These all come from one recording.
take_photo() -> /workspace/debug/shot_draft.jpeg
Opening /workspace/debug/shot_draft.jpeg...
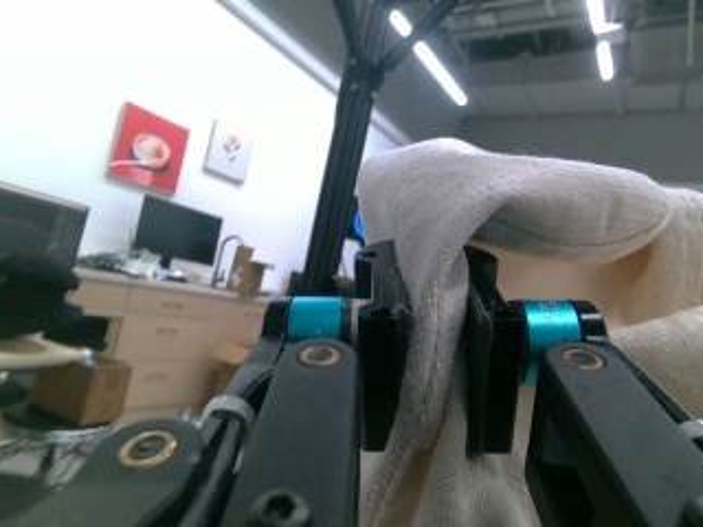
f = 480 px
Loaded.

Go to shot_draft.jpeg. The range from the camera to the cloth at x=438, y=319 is 0.1 meters.
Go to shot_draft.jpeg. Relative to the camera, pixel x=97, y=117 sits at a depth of 3.0 meters.
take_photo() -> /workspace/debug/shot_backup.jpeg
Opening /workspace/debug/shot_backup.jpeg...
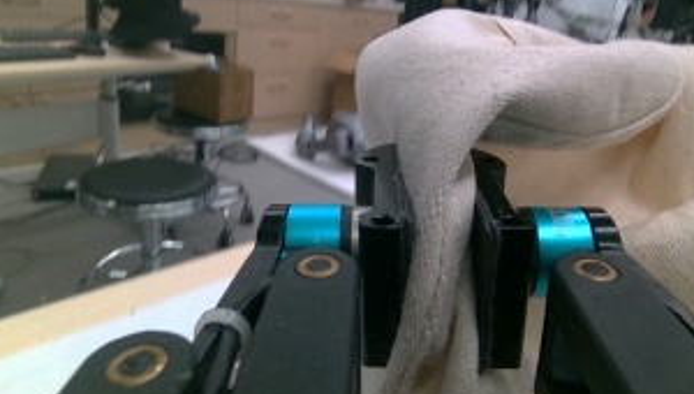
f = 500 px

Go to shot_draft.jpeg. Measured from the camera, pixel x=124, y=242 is 3.1 meters away.
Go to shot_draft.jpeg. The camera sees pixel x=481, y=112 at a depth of 5.3 meters.
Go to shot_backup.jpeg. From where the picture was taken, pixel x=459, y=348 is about 0.1 meters away.
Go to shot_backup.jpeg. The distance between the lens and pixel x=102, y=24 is 1.8 meters.
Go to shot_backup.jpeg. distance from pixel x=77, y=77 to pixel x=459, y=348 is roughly 1.5 meters
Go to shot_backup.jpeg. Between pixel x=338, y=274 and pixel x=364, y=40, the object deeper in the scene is pixel x=364, y=40.
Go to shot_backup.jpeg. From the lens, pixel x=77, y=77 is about 1.3 meters away.
